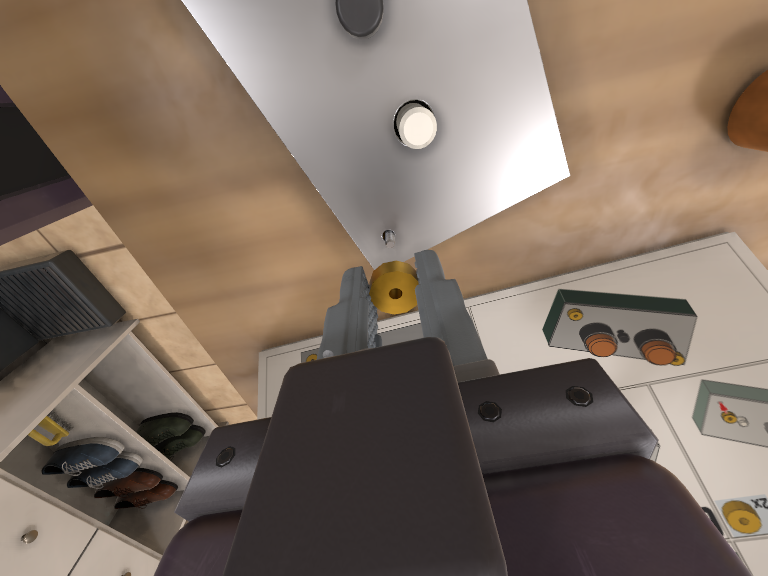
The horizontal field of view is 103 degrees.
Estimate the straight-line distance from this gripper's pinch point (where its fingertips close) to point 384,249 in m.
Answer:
0.04

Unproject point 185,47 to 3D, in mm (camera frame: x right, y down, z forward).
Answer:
(-115, -139, 178)

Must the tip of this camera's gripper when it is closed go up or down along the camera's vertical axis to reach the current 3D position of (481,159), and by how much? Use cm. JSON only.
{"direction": "up", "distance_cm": 6.6}

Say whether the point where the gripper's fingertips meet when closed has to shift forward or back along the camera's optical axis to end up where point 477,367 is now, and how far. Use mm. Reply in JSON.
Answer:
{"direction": "back", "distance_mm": 75}

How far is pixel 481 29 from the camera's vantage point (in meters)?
0.13

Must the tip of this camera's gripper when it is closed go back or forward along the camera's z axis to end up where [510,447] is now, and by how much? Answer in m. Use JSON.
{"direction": "back", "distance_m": 0.101}

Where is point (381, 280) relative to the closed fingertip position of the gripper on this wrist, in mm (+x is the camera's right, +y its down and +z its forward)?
(-7, 0, -12)

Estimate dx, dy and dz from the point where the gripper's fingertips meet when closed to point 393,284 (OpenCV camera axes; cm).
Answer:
(-0.1, 0.2, -1.1)

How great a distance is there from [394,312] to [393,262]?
26mm

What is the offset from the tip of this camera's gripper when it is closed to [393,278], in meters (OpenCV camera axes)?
(-0.001, -0.001, -0.013)

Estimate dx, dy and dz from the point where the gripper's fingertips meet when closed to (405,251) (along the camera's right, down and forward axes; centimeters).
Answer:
(0.8, -2.0, 3.7)

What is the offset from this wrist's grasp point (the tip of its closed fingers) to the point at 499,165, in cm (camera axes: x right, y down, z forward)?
(5.7, -6.3, 0.8)

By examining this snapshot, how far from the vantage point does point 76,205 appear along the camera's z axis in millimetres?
603

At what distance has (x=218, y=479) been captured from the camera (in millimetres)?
68

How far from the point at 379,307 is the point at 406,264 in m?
0.03

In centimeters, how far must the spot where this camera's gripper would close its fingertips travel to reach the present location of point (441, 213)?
5.5

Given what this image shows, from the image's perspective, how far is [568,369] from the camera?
67 mm

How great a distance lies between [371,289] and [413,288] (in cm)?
2.0

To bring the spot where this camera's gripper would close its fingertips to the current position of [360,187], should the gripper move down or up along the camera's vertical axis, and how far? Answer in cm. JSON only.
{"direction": "up", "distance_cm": 5.3}

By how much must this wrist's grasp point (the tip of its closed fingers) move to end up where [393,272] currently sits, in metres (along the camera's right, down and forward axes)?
(-0.001, -0.004, -0.015)
